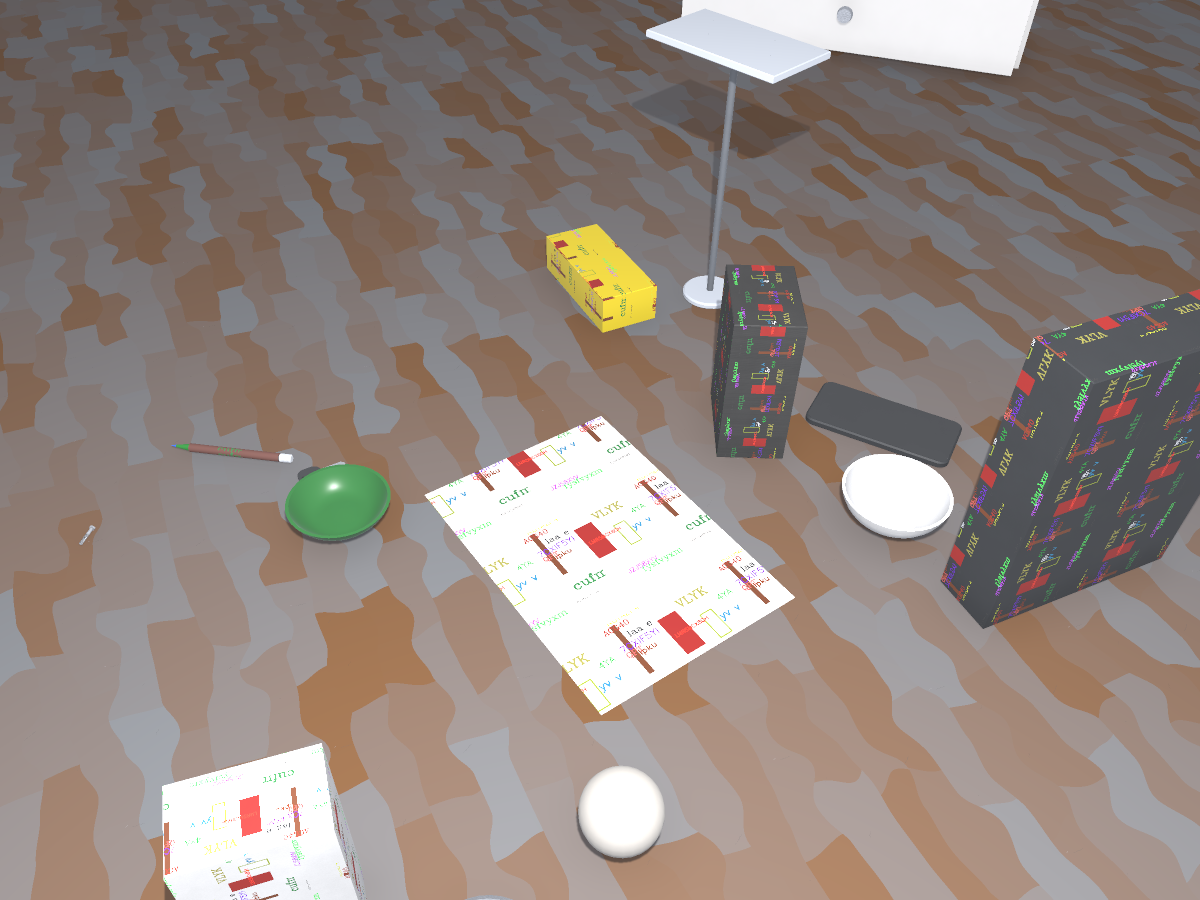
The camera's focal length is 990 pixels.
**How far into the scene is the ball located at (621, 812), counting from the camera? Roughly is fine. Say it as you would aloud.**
sixty-seven centimetres

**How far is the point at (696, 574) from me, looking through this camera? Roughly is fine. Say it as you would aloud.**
ninety centimetres

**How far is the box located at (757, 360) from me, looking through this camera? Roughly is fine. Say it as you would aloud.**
ninety-three centimetres

